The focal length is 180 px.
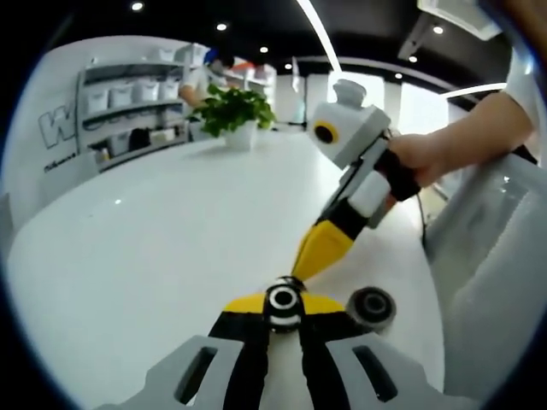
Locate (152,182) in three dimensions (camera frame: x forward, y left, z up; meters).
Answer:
(0.398, 0.338, 0.075)

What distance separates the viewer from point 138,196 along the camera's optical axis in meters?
0.317

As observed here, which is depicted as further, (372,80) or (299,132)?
(372,80)

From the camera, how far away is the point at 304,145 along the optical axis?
0.915 m

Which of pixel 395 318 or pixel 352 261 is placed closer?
pixel 395 318

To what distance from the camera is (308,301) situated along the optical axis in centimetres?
9.6

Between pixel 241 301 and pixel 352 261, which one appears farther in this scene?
pixel 352 261

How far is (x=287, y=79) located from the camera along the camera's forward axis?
4.157 metres

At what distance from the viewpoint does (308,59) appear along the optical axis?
343.2 cm

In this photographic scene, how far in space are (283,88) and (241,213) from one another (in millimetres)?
5303

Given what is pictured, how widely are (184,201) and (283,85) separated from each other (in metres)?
5.293

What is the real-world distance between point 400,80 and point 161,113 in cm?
547.8

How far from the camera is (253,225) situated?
9.49 inches

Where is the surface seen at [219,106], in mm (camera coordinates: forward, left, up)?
(606, 236, 411)

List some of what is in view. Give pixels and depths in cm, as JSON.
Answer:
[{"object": "wheel", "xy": [284, 304], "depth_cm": 11.9}]

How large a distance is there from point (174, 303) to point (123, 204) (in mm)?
304

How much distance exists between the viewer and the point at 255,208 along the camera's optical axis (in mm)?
281

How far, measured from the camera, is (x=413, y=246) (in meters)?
0.198
